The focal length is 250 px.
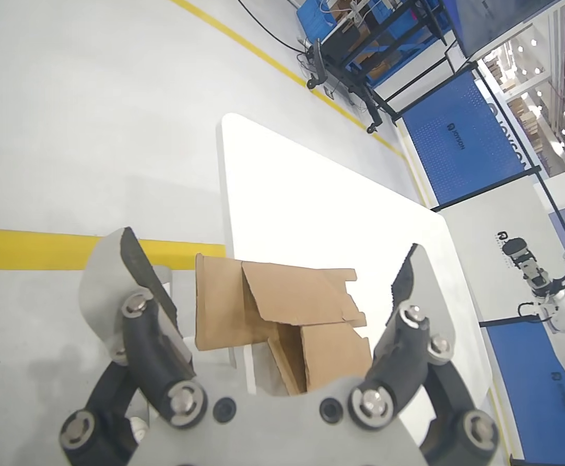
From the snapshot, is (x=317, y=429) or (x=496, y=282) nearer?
(x=317, y=429)

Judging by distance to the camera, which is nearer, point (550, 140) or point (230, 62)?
point (230, 62)

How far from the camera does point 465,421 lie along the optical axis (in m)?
0.063

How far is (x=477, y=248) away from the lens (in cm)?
284.5

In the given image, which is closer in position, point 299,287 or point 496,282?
point 299,287

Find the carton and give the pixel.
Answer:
[281, 315]

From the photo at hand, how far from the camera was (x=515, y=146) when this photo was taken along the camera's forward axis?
2663mm

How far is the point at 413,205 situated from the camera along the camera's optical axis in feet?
2.443

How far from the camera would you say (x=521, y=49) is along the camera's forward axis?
3.032 m

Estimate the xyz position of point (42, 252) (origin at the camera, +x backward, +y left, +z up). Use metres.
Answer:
(-0.591, 0.600, -0.048)

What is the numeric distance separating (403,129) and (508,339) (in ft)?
9.801

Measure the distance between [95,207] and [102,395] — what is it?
2.669ft

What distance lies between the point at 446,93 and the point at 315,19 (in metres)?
2.023

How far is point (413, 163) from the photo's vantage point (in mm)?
3520

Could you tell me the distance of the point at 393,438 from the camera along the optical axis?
0.052 metres

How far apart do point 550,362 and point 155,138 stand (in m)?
3.792

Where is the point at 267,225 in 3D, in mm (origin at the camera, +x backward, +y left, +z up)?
(-293, 18, 8)

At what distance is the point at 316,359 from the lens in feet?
0.765
